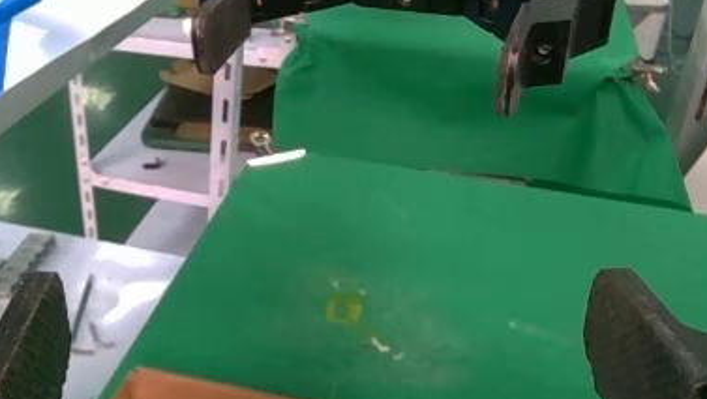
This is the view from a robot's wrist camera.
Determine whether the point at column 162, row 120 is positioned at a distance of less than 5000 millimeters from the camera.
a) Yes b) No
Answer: a) Yes
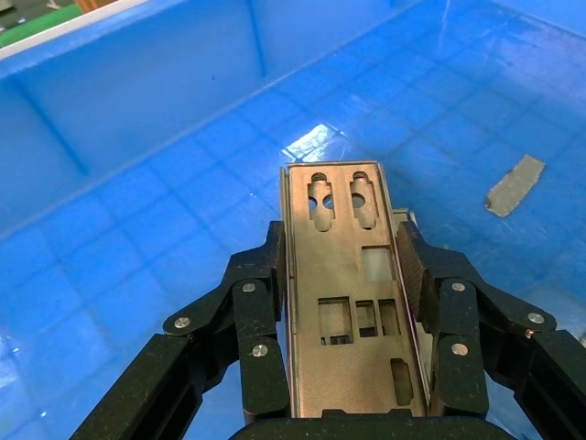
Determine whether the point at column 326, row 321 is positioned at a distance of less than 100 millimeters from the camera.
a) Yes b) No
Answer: b) No
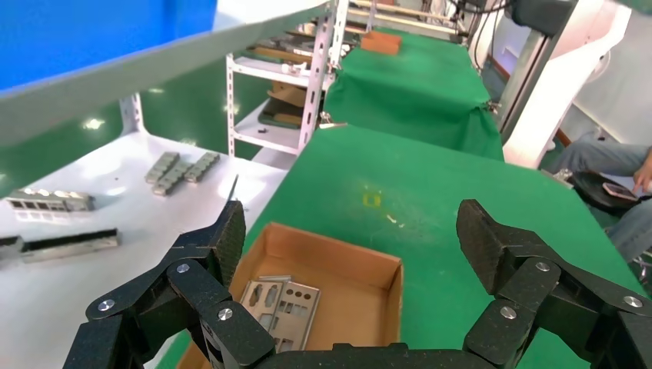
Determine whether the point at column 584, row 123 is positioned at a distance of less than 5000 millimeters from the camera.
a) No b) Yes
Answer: b) Yes
